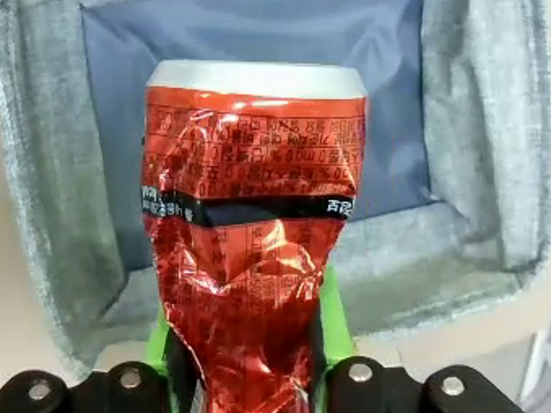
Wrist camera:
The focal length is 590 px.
Q: Along the viewing direction, how far away is the red can at pixel <254, 295>? No need to be exact. Use a full sentence.
A: The red can at pixel <254, 295> appears at a camera distance of 12 cm.
Q: Which sits closer to the camera, the point at <412, 293> or the point at <312, 231>, in this frame? Use a full sentence.
A: Of the point at <312, 231> and the point at <412, 293>, the one nearer the lens is the point at <312, 231>.
Q: camera to the point at <408, 34> distance pls
No need to be exact. Use a full sentence.
A: Measured from the camera, the point at <408, 34> is 35 cm away.
Q: If you stretched a string from the point at <412, 293> straight to the red can at pixel <254, 295>, how long would it be? No need to be exact. Use a full sentence.
A: The Euclidean distance from the point at <412, 293> to the red can at pixel <254, 295> measures 25 cm.
Q: I want to know how far the point at <312, 20> is from the camera. No need to be exact. Use a full sentence.
A: The distance from the camera to the point at <312, 20> comes out to 33 cm.
